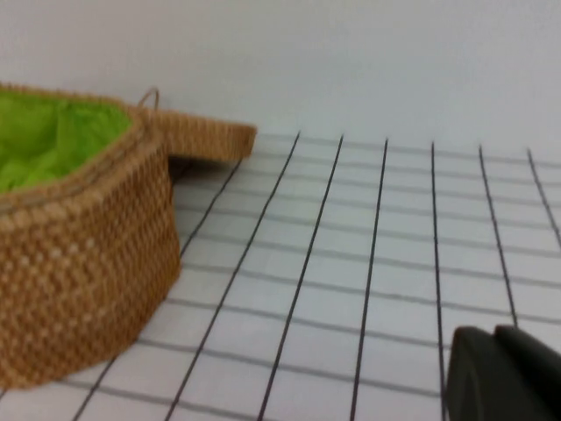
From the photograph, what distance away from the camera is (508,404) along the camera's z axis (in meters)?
0.083

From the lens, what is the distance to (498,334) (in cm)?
11.0

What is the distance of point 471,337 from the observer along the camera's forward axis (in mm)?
108

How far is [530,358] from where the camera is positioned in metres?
0.098

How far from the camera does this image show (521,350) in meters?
0.101
